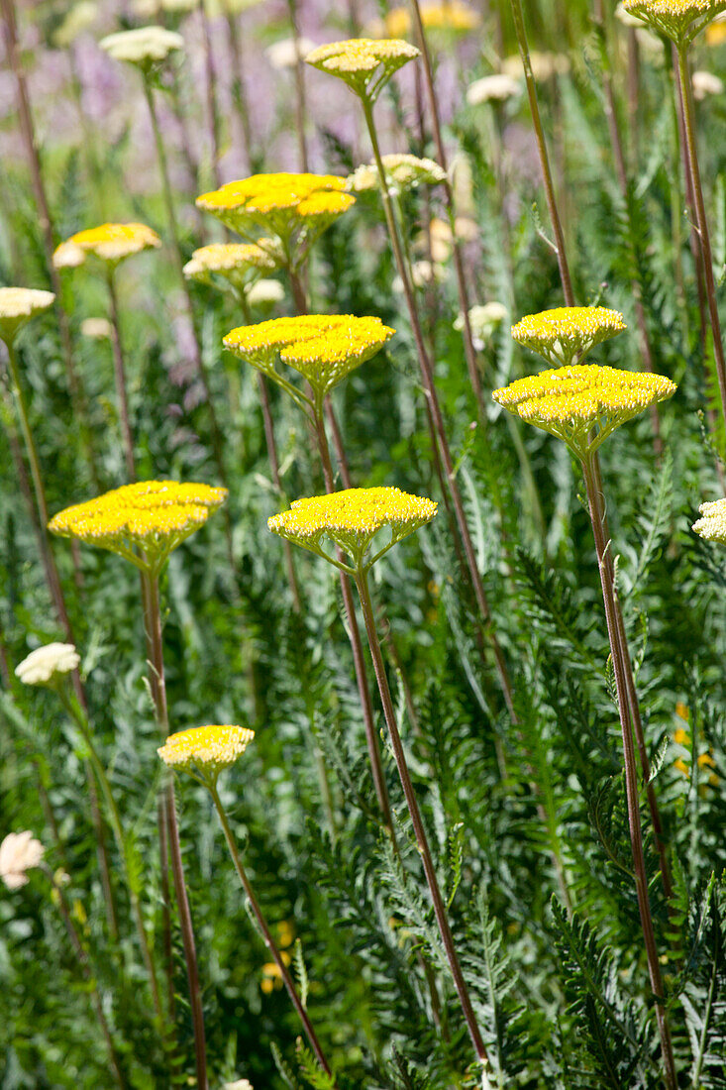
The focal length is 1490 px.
How much farther than the tall slender stem at (440,421) is point (619,460) from the camera? about 24.4 centimetres
Which sits closer to the camera, the green stem at (416,820) or point (460,667), in this frame? the green stem at (416,820)
What's the as-the-crow-flies distance from the green stem at (416,820) to the tall slender stem at (440,421)? about 30.6 centimetres
Need depth of point (266,869) from the camera. about 106.4 centimetres
Work out how far point (285,871) is from the camera's viewpoint. about 110.4 centimetres
Not the pixel distance, the real one: how far is point (619,460) from point (460,667)? about 27.2 centimetres
For the log: distance between point (285,871) and point (266,869)? about 4.3 centimetres
